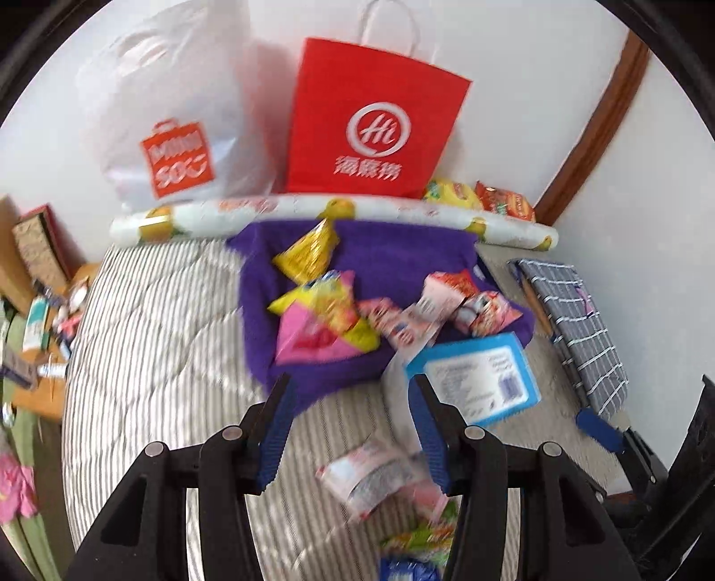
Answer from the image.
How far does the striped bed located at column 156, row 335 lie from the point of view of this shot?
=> Approximately 24.2 cm.
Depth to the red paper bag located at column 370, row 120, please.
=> Looks like 29.2 cm.
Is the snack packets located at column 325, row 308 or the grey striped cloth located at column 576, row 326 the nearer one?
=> It's the snack packets.
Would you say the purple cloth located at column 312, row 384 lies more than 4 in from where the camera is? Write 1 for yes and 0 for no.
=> 1
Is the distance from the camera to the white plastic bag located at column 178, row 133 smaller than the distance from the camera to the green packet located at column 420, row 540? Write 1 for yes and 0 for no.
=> 0
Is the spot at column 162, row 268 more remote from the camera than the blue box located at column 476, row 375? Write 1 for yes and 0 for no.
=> 1
